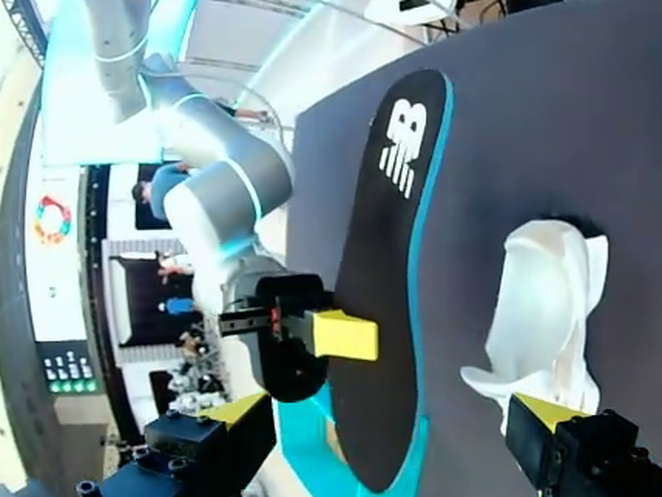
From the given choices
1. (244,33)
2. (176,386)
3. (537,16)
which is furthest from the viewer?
(176,386)

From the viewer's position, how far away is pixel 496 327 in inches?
10.45

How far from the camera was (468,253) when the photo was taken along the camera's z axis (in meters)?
0.42

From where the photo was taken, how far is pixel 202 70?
403.8cm

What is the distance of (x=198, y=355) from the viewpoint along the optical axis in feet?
20.35

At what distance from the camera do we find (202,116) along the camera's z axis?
17.13 inches

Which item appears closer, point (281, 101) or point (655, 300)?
point (655, 300)

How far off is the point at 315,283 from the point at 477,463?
1.227 feet

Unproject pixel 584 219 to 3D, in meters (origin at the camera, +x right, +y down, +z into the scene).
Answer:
(0.266, -0.037, 0.272)

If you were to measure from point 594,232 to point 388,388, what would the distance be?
0.918 ft

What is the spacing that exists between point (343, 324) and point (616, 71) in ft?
1.28

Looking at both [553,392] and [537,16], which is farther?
[537,16]

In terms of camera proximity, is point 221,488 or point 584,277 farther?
point 584,277

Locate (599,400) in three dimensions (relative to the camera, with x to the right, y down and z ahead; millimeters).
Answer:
(282, 162, 233)

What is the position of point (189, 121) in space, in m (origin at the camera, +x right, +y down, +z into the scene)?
(-0.220, -0.191, 0.434)

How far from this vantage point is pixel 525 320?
0.27 m

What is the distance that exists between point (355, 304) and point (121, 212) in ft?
20.40

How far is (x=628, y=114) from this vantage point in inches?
8.42

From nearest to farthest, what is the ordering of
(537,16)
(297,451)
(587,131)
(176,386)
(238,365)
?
(587,131)
(537,16)
(297,451)
(238,365)
(176,386)

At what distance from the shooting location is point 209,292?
0.37 metres

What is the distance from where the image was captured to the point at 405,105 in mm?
172

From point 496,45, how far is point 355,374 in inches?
18.31

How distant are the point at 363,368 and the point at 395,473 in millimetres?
67
